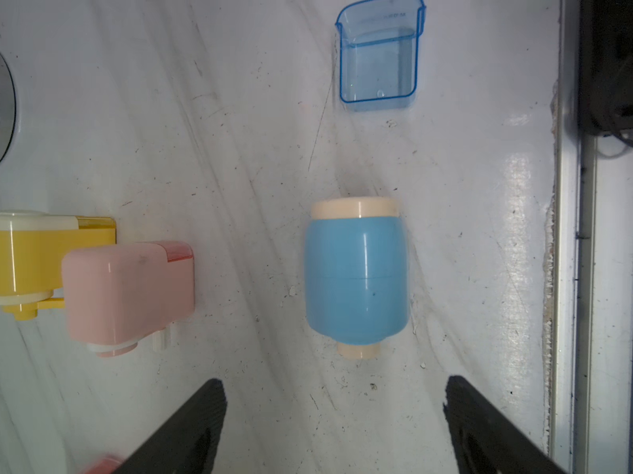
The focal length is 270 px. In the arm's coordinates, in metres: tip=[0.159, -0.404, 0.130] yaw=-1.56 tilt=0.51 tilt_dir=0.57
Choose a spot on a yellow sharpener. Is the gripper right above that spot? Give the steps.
Yellow sharpener: pixel (25, 241)
Spot straight below the gripper: (340, 344)
Offset right in the image ≈ -0.260 m
Offset up in the image ≈ 0.044 m
Image right, in the arm's axes = (cos(yaw), sin(yaw)) = (cos(-1.56), sin(-1.56)) = (0.011, -1.000)
Image up, in the arm's axes = (-sin(yaw), cos(yaw)) = (1.000, 0.011)
Move = offset right * image right + offset up * image up = -0.260 * (0.011, -1.000) + 0.044 * (1.000, 0.011) = (0.041, 0.260) m
New position = tip + move = (0.159, -0.404) + (0.041, 0.260) = (0.200, -0.144) m
Distance to move = sqrt(0.041^2 + 0.260^2) = 0.263 m
Lined up (within 0.02 m)? 0.263 >= 0.02, so no
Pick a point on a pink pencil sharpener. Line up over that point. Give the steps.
Pink pencil sharpener: pixel (130, 283)
Spot straight below the gripper: (340, 344)
Offset right in the image ≈ -0.157 m
Offset up in the image ≈ 0.016 m
Image right, in the arm's axes = (cos(yaw), sin(yaw)) = (cos(-1.56), sin(-1.56)) = (0.011, -1.000)
Image up, in the arm's axes = (-sin(yaw), cos(yaw)) = (1.000, 0.011)
Move = offset right * image right + offset up * image up = -0.157 * (0.011, -1.000) + 0.016 * (1.000, 0.011) = (0.014, 0.157) m
New position = tip + move = (0.159, -0.404) + (0.014, 0.157) = (0.173, -0.247) m
Distance to move = sqrt(0.014^2 + 0.157^2) = 0.158 m
Lined up to begin with (within 0.02 m)? 0.158 >= 0.02, so no
